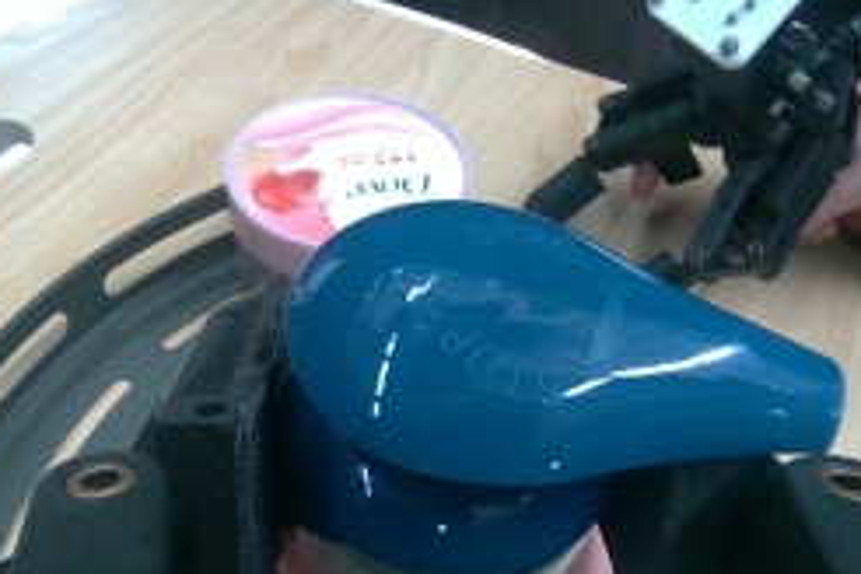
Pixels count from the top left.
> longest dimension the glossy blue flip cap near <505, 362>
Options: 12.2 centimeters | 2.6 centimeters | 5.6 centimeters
5.6 centimeters
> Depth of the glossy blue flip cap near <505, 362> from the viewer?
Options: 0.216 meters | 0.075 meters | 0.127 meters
0.075 meters
